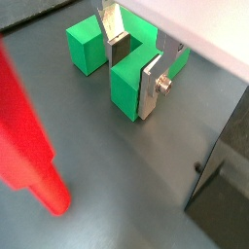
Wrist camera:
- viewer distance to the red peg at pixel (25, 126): 5.4 cm
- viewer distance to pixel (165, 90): 12.0 cm
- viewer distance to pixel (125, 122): 14.3 cm
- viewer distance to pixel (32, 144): 5.9 cm
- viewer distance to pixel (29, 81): 16.8 cm
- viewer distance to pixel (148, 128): 14.0 cm
